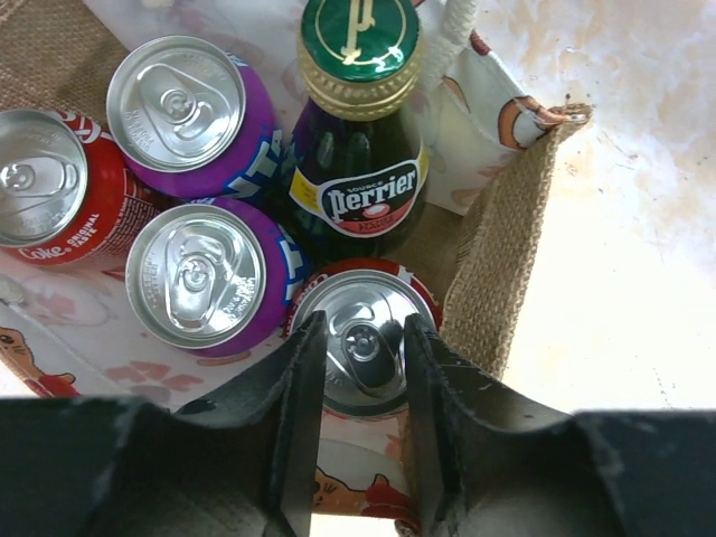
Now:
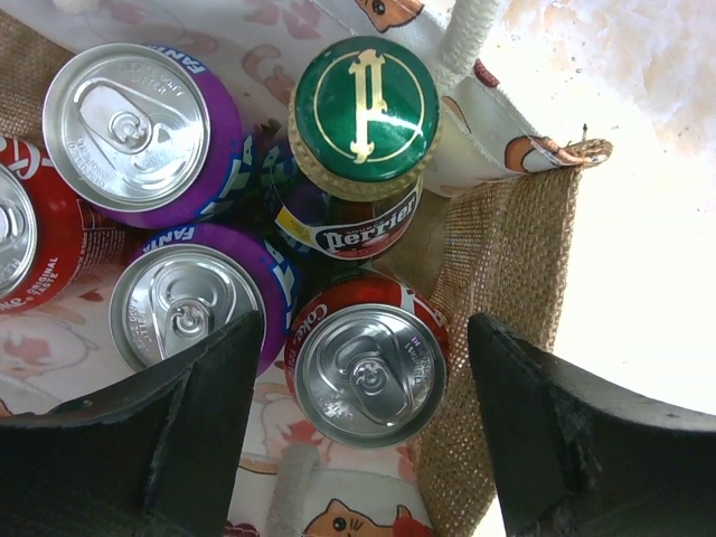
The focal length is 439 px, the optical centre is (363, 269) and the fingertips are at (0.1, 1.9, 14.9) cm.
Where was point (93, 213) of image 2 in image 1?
[135, 184]
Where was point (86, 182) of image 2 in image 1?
[134, 148]
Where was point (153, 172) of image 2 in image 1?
[191, 141]
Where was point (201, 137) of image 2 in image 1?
[237, 115]
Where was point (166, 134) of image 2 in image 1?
[207, 110]
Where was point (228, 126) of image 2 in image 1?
[262, 113]
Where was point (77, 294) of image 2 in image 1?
[108, 266]
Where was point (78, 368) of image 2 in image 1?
[98, 330]
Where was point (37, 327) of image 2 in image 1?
[67, 288]
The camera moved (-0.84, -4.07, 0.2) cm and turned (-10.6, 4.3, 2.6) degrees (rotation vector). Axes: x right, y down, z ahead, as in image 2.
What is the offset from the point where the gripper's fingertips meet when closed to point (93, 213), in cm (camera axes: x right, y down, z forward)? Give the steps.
In image 1: (135, 184)
Lens distortion: small
Corrected for the turn = (135, 184) rotated by (10.6, -4.3, -2.6) degrees = (71, 102)
Shift in y = 102 - 213 = -111 px
Pixels from centre = 102 - 269 = -167 px
Depth = (focal length × move down - pixels from centre × move ahead) / shift = (439 × (-4.07) - (-167) × 0.2) / (-111) = (-1786.73 - (-33.4)) / (-111) = -1753.33 / (-111) = 15.8 cm
Right of the camera = (x - centre x) × depth / focal length = (93 - 363) × 15.8 / 439 = -9.7 cm
Down from the camera = (y - centre y) × depth / focal length = (213 - 269) × 15.8 / 439 = -2.0 cm
From the fingertips = (right, down, depth) - fingertips = (-9.7, -2.0, 15.8) - (0.1, 1.9, 14.9) = (-9.8, -3.9, 0.9) cm
Is that point where the fingertips would close? no
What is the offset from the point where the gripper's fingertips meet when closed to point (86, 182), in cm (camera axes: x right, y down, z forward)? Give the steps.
In image 1: (134, 148)
Lens distortion: small
Corrected for the turn = (134, 148) rotated by (10.6, -4.3, -2.6) degrees = (63, 60)
Shift in y = 60 - 182 = -122 px
Pixels from centre = 60 - 269 = -209 px
Depth = (focal length × move down - pixels from centre × move ahead) / shift = (439 × (-4.07) - (-209) × 0.2) / (-122) = (-1786.73 - (-41.8)) / (-122) = -1744.93 / (-122) = 14.3 cm
Right of the camera ≈ -9.2 cm
Down from the camera ≈ -2.8 cm
From the fingertips = (right, down, depth) - fingertips = (-9.2, -2.8, 14.3) - (0.1, 1.9, 14.9) = (-9.3, -4.7, -0.6) cm
Is that point where the fingertips would close? no
